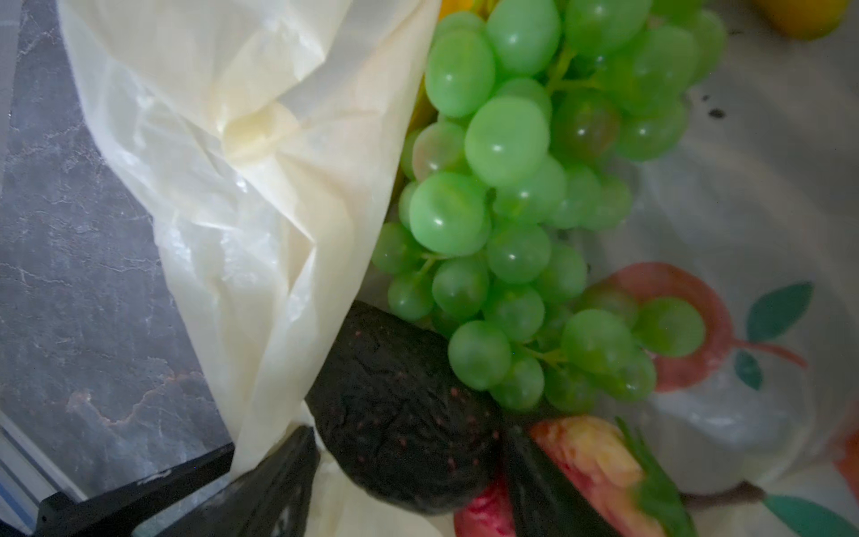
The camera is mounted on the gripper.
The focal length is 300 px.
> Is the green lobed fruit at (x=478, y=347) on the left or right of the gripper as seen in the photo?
right
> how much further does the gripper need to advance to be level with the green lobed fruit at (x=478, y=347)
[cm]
0.7
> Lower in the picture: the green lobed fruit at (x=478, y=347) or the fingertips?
the fingertips
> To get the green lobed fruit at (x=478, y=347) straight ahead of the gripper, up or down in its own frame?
up
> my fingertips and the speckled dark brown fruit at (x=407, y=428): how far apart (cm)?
0.6
